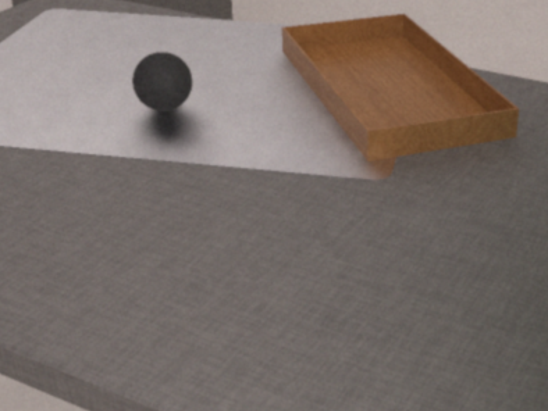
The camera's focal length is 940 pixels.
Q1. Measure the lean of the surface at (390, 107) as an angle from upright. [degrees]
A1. 90

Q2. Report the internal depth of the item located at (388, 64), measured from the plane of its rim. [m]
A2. 0.027

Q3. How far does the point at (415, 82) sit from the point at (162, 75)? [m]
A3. 0.260

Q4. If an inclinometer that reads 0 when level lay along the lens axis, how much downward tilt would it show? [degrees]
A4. 31

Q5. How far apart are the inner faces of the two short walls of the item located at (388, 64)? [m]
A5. 0.270

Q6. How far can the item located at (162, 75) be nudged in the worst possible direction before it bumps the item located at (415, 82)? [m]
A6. 0.120

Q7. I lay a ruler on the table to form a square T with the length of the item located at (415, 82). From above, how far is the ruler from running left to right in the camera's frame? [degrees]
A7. 14

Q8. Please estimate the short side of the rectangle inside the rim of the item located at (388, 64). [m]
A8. 0.141

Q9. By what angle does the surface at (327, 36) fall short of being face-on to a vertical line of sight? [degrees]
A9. 89

